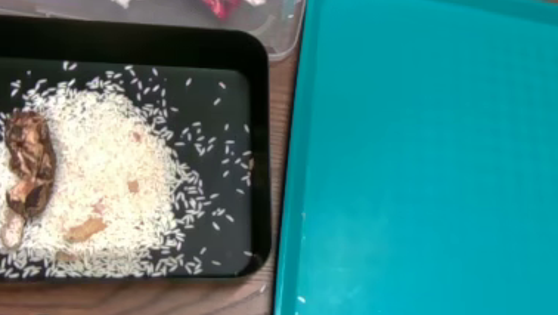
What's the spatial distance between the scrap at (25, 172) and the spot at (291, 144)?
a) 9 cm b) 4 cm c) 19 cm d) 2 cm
c

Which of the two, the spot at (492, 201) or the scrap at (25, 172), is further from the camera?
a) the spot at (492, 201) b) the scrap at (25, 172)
a

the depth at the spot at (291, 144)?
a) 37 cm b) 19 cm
a

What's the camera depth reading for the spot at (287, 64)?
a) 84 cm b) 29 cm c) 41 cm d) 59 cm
c

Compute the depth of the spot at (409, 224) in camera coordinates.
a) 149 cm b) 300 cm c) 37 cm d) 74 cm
c

